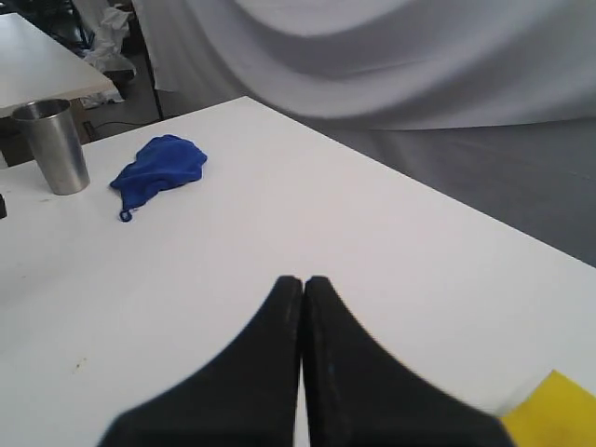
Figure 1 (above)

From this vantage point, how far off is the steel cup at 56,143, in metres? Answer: around 0.73 metres
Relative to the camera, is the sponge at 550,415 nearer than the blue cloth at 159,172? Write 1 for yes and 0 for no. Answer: 1
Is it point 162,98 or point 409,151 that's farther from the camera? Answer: point 162,98
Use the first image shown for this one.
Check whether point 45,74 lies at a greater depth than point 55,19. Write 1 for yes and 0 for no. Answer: 0
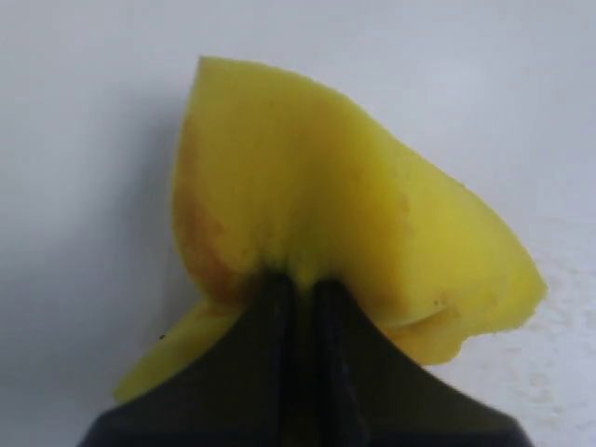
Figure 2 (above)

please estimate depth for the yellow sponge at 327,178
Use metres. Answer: around 0.13 metres
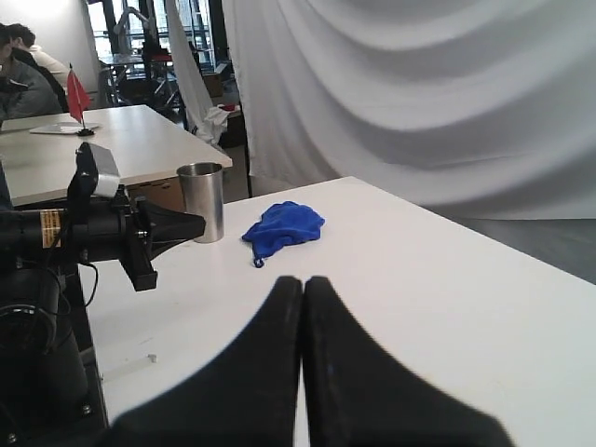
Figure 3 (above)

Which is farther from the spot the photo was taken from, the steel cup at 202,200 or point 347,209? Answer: point 347,209
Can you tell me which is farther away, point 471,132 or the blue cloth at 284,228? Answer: point 471,132
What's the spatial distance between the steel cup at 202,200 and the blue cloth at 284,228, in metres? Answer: around 0.16 metres
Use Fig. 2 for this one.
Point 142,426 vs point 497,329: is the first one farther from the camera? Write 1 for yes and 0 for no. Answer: 0
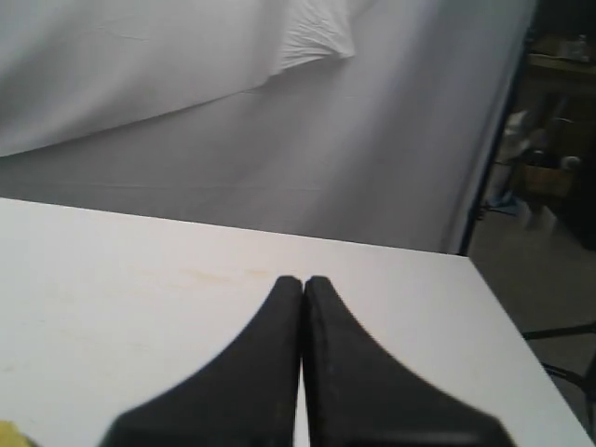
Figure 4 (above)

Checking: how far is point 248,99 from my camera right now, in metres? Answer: around 1.20 metres
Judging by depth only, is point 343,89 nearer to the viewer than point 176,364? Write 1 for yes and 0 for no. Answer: 0
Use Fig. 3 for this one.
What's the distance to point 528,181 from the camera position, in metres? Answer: around 1.36 metres
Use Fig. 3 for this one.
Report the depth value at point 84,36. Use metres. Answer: around 3.83 metres
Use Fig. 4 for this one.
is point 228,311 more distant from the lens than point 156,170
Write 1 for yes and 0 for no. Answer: 0
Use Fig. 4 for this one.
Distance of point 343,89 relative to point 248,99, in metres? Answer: around 0.25 metres
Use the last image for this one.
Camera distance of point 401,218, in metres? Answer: around 1.30 metres
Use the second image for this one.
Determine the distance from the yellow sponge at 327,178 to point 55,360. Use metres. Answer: around 0.13 metres
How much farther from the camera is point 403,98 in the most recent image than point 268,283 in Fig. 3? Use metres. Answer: 0.42 metres
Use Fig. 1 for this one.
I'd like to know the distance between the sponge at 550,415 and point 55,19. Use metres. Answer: around 4.63 metres
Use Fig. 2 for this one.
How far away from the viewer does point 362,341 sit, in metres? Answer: around 0.08 metres
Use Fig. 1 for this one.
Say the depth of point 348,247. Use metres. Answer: around 0.66 metres
